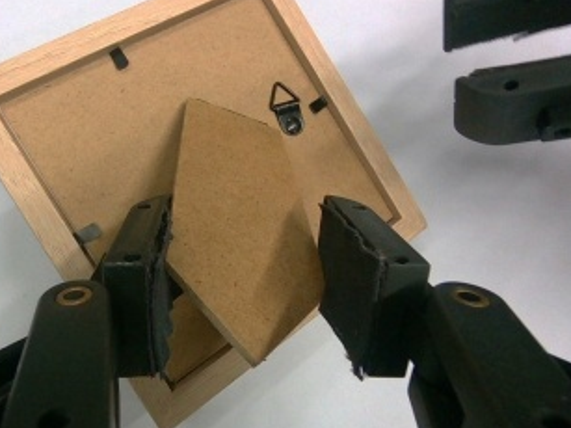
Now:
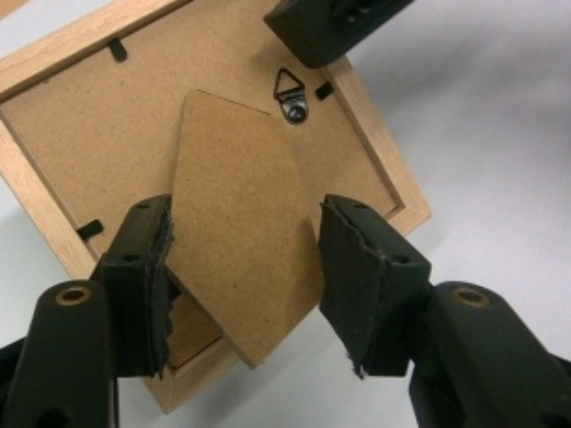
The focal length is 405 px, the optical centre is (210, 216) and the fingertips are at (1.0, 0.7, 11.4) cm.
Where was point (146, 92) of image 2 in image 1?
[145, 99]
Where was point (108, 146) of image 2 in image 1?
[107, 150]
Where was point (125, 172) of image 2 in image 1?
[124, 176]
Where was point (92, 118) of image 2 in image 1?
[91, 122]
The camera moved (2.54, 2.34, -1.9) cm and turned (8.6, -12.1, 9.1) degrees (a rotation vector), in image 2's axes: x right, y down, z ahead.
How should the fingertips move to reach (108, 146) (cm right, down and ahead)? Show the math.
Same point in image 1: (107, 150)
Lens distortion: small
With the camera's turn undone = (107, 150) rotated by (-8.6, 12.1, -9.1) degrees = (191, 222)
Parallax in x = 191 - 108 = 83 px
Pixels from centre = 191 - 210 = -19 px
Depth = (focal length · move right - pixels from centre · move ahead) / parallax = (405 · 2.54 - (-19) · (-1.9)) / 83 = (1028.7 - 36.1) / 83 = 992.6 / 83 = 12.0 cm
Right of the camera = (x - centre x) · depth / focal length = (108 - 210) · 12.0 / 405 = -3.0 cm
Down from the camera = (y - centre y) · depth / focal length = (146 - 216) · 12.0 / 405 = -2.1 cm
From the fingertips = (right, down, depth) - fingertips = (-3.0, -2.1, 12.0) - (1.0, 0.7, 11.4) = (-4.0, -2.8, 0.6) cm
Would the fingertips close on that exact spot? no
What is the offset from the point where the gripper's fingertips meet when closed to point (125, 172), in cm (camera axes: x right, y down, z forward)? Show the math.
Same point in image 1: (124, 176)
Lens distortion: small
With the camera's turn undone = (124, 176) rotated by (-8.6, 12.1, -9.1) degrees = (210, 244)
Parallax in x = 210 - 125 = 85 px
Pixels from centre = 210 - 210 = 0 px
Depth = (focal length · move right - pixels from centre · move ahead) / parallax = (405 · 2.54 - 0 · (-1.9)) / 85 = (1028.7 - 0) / 85 = 1028.7 / 85 = 12.1 cm
Right of the camera = (x - centre x) · depth / focal length = (125 - 210) · 12.1 / 405 = -2.5 cm
Down from the camera = (y - centre y) · depth / focal length = (172 - 216) · 12.1 / 405 = -1.3 cm
From the fingertips = (right, down, depth) - fingertips = (-2.5, -1.3, 12.1) - (1.0, 0.7, 11.4) = (-3.5, -2.0, 0.7) cm
Would the fingertips close on that exact spot? maybe
